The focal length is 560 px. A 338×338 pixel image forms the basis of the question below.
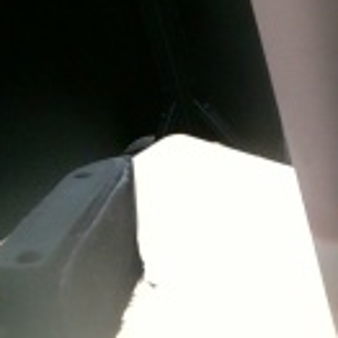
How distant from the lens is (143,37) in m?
1.81

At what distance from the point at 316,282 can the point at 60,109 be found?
129.3 centimetres

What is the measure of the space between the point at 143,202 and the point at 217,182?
9.0 centimetres

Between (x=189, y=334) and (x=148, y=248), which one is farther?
(x=148, y=248)

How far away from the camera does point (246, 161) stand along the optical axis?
68.3 cm

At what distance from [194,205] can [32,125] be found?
1.07 metres

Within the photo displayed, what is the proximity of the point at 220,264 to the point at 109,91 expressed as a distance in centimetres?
129.5

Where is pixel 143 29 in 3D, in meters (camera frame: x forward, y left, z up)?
(1.800, 0.076, 0.440)

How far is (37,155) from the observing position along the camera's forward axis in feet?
5.40

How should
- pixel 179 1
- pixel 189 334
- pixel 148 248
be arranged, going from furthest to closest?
pixel 179 1 > pixel 148 248 > pixel 189 334

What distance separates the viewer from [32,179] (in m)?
1.65

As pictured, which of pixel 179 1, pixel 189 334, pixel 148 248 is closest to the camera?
pixel 189 334

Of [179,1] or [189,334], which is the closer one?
[189,334]

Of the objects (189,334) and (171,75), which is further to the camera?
(171,75)

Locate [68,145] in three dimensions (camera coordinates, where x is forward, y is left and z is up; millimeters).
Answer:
(1709, 284, 69)

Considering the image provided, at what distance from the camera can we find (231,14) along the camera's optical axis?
1536 mm

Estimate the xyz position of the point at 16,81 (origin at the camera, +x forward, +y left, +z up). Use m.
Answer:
(1.565, 0.392, 0.233)

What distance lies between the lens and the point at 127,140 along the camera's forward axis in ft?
6.08

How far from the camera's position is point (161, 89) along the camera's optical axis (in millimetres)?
1852

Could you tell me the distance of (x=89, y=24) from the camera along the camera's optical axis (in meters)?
1.68

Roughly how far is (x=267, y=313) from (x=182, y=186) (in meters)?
0.24

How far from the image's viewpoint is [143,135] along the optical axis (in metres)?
1.89

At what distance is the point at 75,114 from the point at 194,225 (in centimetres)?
116.6
